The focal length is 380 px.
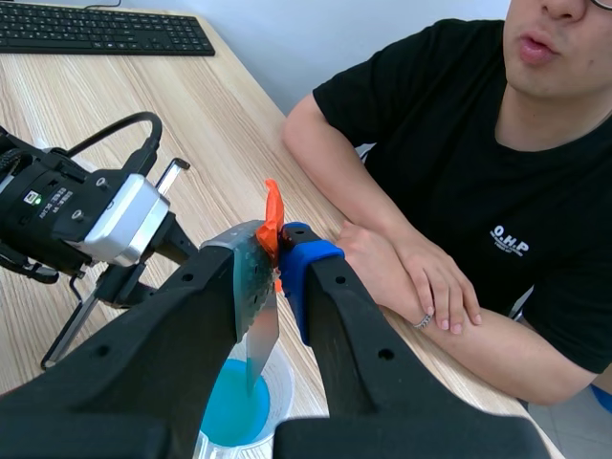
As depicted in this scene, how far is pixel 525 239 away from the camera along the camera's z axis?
0.524 meters

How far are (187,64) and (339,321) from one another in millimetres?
738

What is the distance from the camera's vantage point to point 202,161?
0.561 m

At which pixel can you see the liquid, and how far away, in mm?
[234,412], 357 mm

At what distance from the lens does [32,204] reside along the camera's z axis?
8.62 inches

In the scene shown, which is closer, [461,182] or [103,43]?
[461,182]

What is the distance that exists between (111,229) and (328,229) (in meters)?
0.399

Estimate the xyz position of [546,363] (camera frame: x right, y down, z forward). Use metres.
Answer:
(0.295, 0.172, 0.466)

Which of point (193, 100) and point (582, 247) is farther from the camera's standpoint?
point (193, 100)

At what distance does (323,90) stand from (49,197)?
449mm

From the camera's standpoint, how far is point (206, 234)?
0.485 meters

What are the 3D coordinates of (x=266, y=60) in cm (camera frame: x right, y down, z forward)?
(-10.7, -39.0, 87.2)

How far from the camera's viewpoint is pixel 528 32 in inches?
14.19

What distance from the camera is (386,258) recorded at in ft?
1.589

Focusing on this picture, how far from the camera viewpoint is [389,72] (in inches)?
21.32

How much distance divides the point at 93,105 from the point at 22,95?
0.286 feet

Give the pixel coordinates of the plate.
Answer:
(261, 338)

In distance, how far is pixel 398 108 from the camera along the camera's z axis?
56.0cm

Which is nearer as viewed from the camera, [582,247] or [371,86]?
[582,247]
